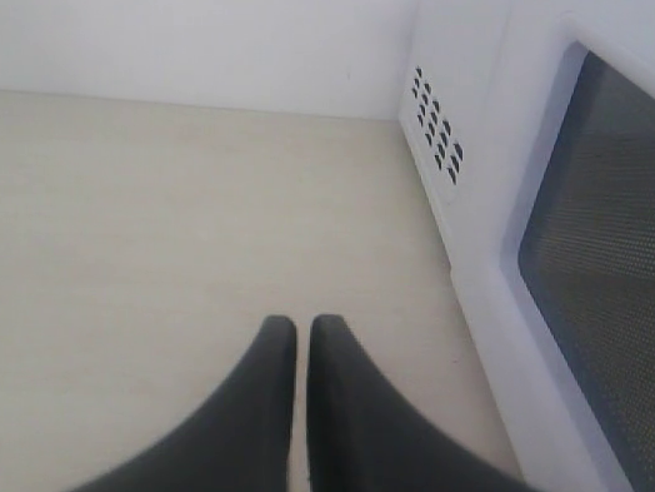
Question: Distance of the point at (30, 425) relative to the point at (26, 84)? I need it in cm. Return JSON.
Answer: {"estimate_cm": 43.3}

Question: i need the depth for the point at (538, 421)
I need it in cm. Return JSON.
Answer: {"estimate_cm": 30.3}

Question: Quick one: depth of the point at (30, 425)? I need it in cm. Return JSON.
Answer: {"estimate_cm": 31.5}

Question: I'm trying to tell which is farther from the camera, the point at (309, 182) or the point at (593, 95). Return JSON.
Answer: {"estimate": "point at (309, 182)"}

Question: How far into the scene is the point at (26, 84), counting from the camera? I need it in cm. Return JSON.
Answer: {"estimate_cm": 62.6}

Question: Does the point at (238, 334) fall at a range of less than 20 centimetres from the camera? Return JSON.
Answer: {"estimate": false}

Question: The point at (49, 204): less than 28 centimetres from camera? Return JSON.
Answer: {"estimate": false}

